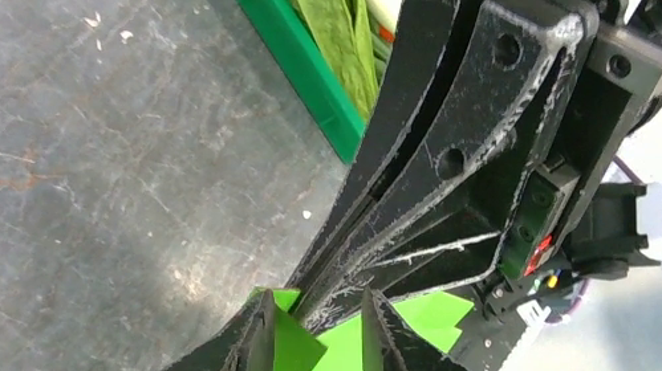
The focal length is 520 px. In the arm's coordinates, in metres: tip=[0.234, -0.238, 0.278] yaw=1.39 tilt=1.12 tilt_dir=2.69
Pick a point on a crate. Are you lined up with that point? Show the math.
Crate: pixel (308, 70)
Going straight down, the gripper lands at: (280, 306)
Error right in the picture ~ 0.115 m
Error up in the picture ~ 0.205 m
Picture right, in the arm's axes = (cos(yaw), sin(yaw)) = (cos(1.39), sin(1.39)) = (0.180, 0.984)
Picture up, in the arm's axes = (-sin(yaw), cos(yaw)) = (-0.984, 0.180)
Move = error right * picture right + error up * picture up = 0.115 * (0.180, 0.984) + 0.205 * (-0.984, 0.180) = (-0.181, 0.150) m
New position = tip + move = (0.234, -0.238) + (-0.181, 0.150) = (0.053, -0.088) m
Length of the move = sqrt((-0.181)**2 + 0.150**2) = 0.235 m
Lined up (within 0.02 m)? 0.235 >= 0.02, so no
